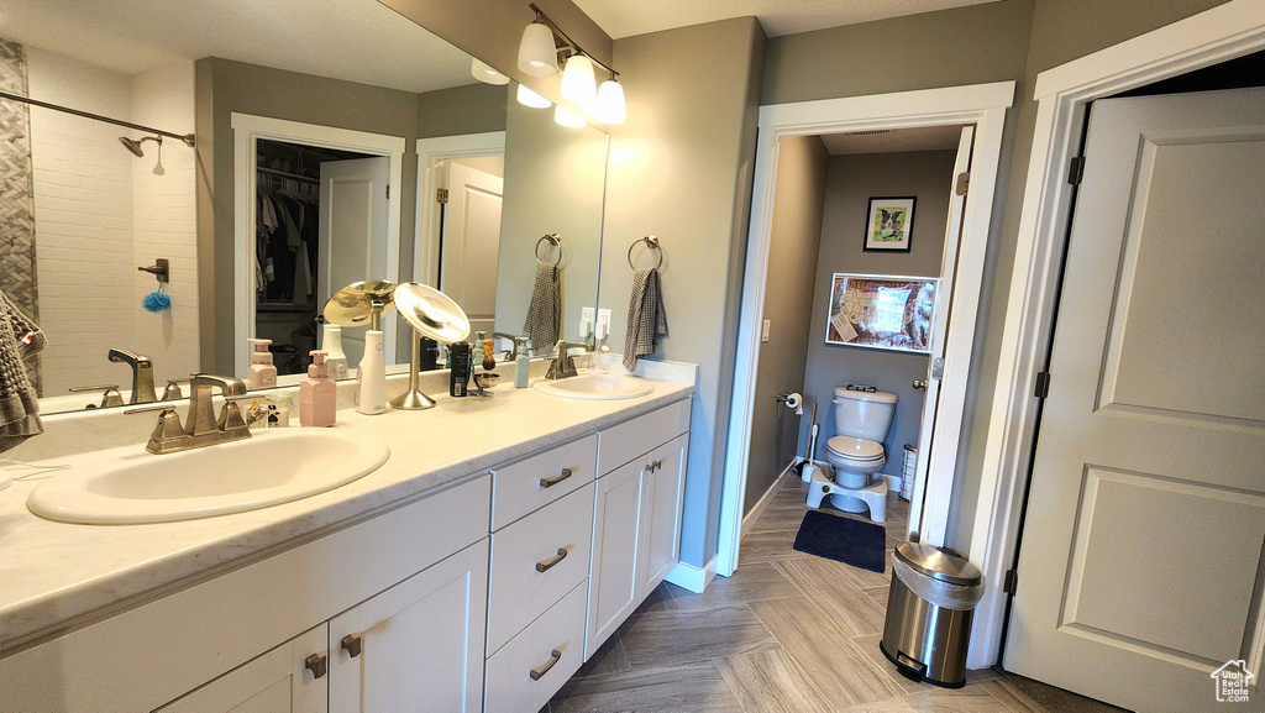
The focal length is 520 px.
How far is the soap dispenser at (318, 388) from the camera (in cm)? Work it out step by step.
Edges: (318, 350), (318, 426)
True size ≈ 18.5 cm
Size in pixels = 426 - 350 = 76 px
Depth = focal length × true size / size in pixels = 520 × 18.5 / 76 = 126.6 cm
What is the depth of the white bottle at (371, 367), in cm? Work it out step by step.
Edges: (371, 330), (371, 415)
True size ≈ 22.7 cm
Size in pixels = 415 - 330 = 85 px
Depth = focal length × true size / size in pixels = 520 × 22.7 / 85 = 138.9 cm
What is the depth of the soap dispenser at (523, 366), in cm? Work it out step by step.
Edges: (523, 337), (521, 388)
True size ≈ 19.4 cm
Size in pixels = √((523 - 521)² + (388 - 337)²) = 51 px
Depth = focal length × true size / size in pixels = 520 × 19.4 / 51 = 197.8 cm
